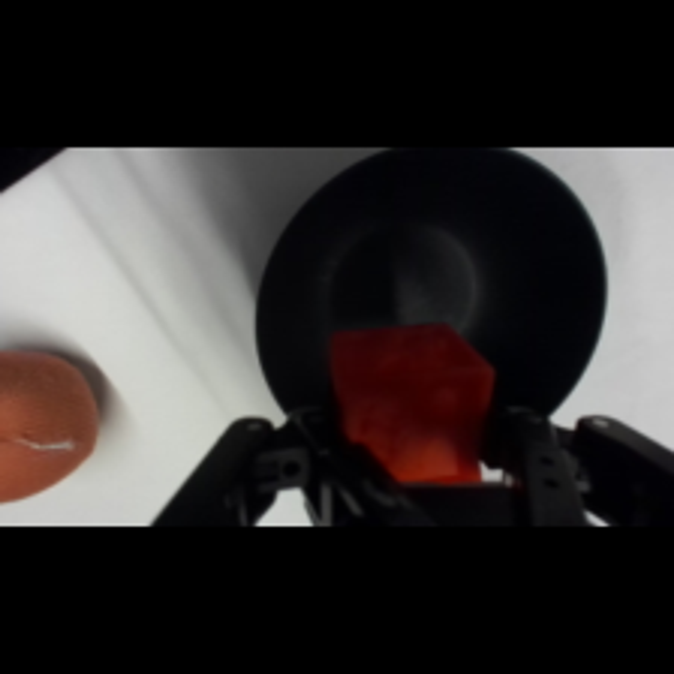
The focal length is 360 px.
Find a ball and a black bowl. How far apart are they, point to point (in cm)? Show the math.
Ball: pixel (46, 407), depth ≈ 20.9 cm
Black bowl: pixel (491, 248), depth ≈ 21.5 cm
Gap across the image ≈ 27.5 cm
Depth gap = 21.5 - 20.9 = 0.6 cm
Total distance = √(gap across the image² + depth gap²) = √(27.5² + 0.6²) = 27.5 cm
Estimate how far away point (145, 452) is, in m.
0.280
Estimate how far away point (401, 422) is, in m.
0.121
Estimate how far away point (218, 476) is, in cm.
9.0
